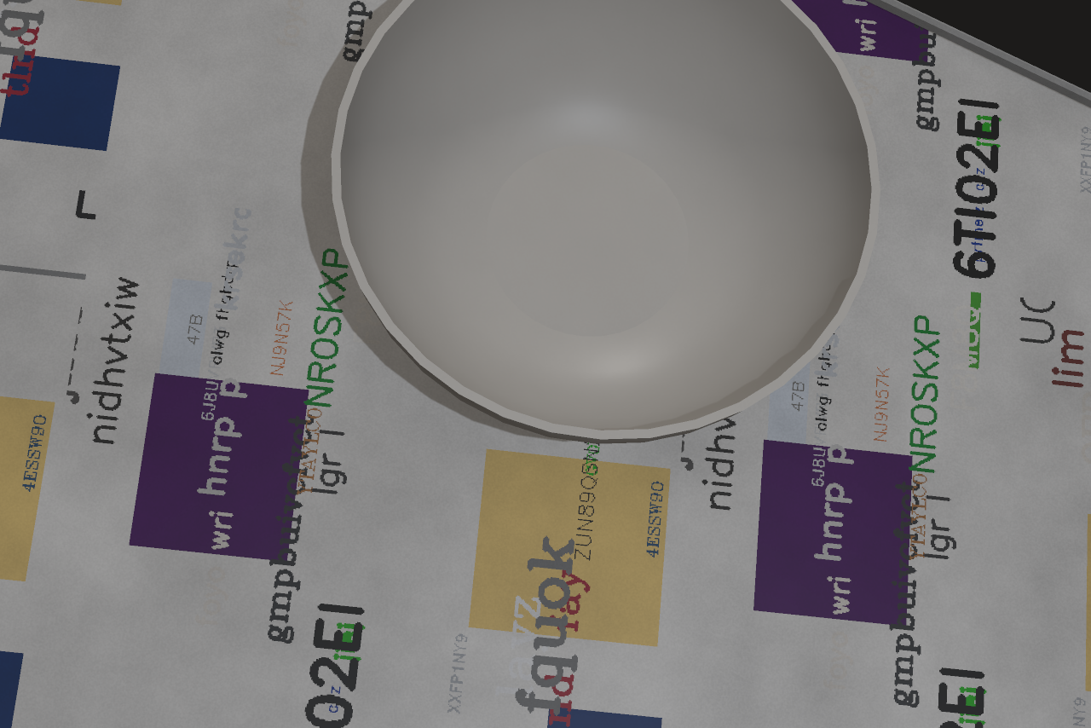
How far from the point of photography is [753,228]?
2.409ft

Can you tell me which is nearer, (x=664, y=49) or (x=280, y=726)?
(x=280, y=726)

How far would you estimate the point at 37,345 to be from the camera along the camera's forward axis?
0.713 meters

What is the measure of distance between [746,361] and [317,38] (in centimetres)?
20.2

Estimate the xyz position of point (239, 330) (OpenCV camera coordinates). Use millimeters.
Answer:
(-109, -12, 721)

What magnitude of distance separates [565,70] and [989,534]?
22.7 cm

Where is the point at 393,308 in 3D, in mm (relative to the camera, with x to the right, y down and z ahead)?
(-51, -19, 687)

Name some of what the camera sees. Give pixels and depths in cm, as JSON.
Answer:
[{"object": "bowl", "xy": [605, 205], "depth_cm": 74.2}]

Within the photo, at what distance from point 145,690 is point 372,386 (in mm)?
131

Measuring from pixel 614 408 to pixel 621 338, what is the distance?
37 mm

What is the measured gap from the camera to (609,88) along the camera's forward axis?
747 mm

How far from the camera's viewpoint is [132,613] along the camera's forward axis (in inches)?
27.15

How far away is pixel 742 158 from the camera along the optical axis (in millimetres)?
739

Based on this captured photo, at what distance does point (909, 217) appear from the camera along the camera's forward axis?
0.756 metres

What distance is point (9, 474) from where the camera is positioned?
27.54 inches

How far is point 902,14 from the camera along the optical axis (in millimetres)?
775

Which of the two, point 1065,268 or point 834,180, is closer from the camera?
point 834,180
